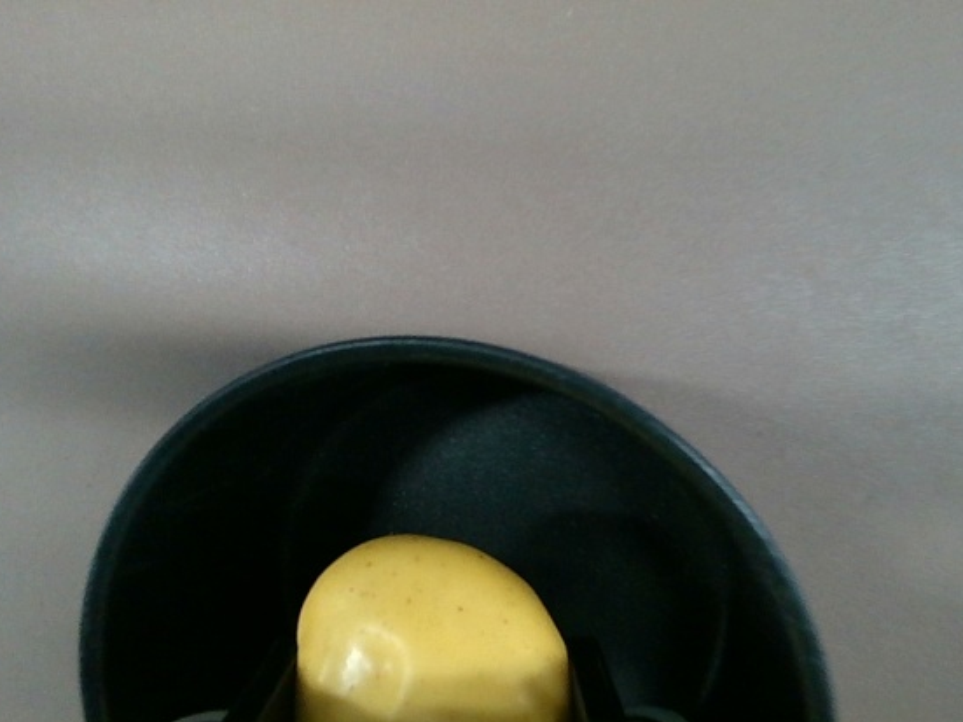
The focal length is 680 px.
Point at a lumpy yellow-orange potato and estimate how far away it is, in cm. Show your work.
Position in the image: (432, 715)
Endpoints: (297, 687), (568, 687)
Size in pixels = 568 − 297 = 271 px
True size ≈ 5.6 cm
Depth = focal length × true size ÷ size in pixels = 680 × 5.6 ÷ 271 = 14.1 cm
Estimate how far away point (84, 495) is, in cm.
25.9
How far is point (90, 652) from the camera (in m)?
0.160
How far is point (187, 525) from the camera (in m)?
0.178
